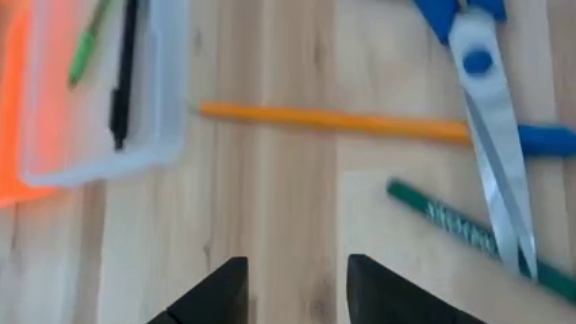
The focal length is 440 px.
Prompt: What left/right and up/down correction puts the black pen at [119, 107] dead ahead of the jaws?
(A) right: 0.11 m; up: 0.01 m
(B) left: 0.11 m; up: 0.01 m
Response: B

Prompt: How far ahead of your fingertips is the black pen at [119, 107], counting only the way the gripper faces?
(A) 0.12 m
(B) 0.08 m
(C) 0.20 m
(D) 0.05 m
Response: C

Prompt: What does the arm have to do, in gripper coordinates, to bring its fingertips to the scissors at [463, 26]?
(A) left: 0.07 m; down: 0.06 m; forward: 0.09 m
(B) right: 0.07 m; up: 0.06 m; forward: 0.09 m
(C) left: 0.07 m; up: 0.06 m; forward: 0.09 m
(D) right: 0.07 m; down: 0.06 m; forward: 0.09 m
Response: B

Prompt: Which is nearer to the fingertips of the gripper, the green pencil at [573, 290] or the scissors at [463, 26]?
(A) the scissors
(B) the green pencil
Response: B

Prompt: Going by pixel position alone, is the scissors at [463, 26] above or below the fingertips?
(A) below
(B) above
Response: B

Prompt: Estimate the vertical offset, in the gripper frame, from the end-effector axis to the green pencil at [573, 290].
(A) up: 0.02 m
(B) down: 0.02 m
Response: B

